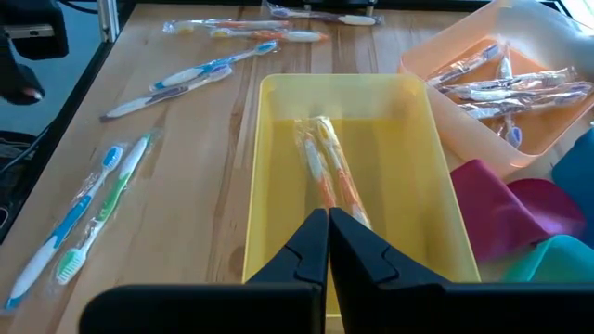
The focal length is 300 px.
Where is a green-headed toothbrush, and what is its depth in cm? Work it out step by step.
Pixel: (71, 263)
Opposite edges: (58, 283), (150, 140)
Span in the image = sqrt((150 - 58)^2 + (283 - 140)^2) = 170 px
Physical span: about 17.5 cm
Distance = focal length * physical span / span in the image = 300 * 17.5 / 170 = 30.9 cm
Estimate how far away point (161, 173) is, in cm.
35.2
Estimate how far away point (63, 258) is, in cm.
29.0
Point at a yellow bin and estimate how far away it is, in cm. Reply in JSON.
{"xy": [374, 105], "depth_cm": 37.8}
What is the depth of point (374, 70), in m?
0.443
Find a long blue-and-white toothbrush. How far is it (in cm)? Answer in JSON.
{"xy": [40, 260], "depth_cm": 29.0}
